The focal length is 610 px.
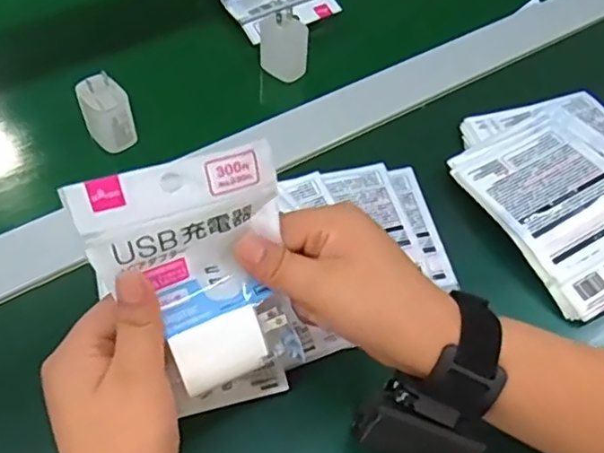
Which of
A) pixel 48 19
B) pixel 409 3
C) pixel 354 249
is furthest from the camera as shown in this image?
pixel 409 3

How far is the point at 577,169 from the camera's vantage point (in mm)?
464

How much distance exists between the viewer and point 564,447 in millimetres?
319

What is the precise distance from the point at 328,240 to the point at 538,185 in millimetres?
218

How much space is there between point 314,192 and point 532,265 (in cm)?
16.5

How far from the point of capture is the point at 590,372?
12.17 inches

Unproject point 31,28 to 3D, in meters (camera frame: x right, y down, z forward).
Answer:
(-0.305, -0.224, 0.694)

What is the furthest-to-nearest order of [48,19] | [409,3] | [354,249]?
[409,3] → [48,19] → [354,249]

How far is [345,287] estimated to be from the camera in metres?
0.30

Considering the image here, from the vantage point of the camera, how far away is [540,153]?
47.6 centimetres

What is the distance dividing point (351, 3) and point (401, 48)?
0.17 m

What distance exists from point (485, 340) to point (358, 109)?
1.921 ft

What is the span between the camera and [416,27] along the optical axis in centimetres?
146.0

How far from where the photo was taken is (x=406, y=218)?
459mm

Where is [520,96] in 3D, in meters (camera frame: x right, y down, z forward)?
(0.217, -0.130, 0.608)

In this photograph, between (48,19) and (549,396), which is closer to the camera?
(549,396)

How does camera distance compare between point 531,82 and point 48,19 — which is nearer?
point 531,82

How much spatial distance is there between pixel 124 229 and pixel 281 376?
0.14 metres

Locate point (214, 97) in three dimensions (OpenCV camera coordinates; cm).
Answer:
(-10.5, -15.4, 73.0)

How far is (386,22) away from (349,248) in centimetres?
129.7

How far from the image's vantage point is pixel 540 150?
478 millimetres

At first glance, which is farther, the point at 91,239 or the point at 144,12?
the point at 144,12

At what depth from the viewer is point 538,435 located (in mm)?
323
